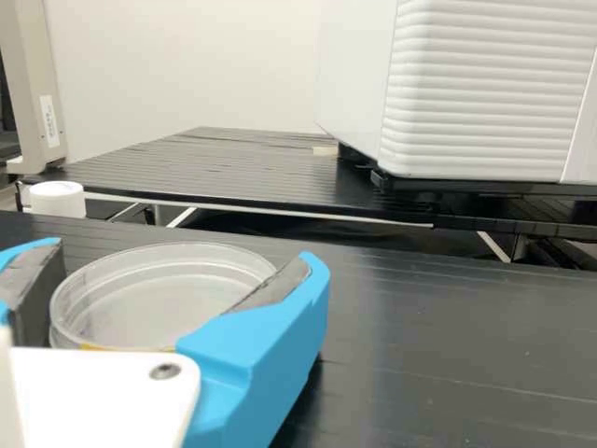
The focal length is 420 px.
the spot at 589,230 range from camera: 34.9 cm
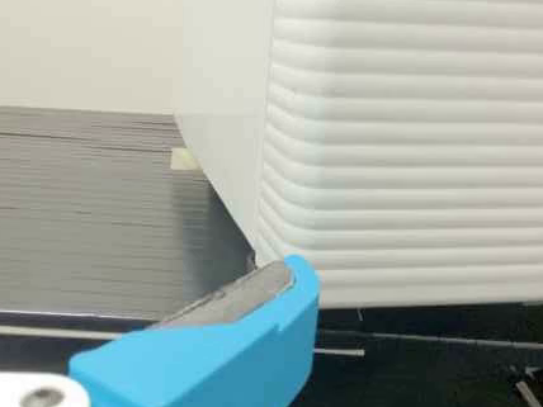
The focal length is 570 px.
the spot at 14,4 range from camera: 87.3 cm
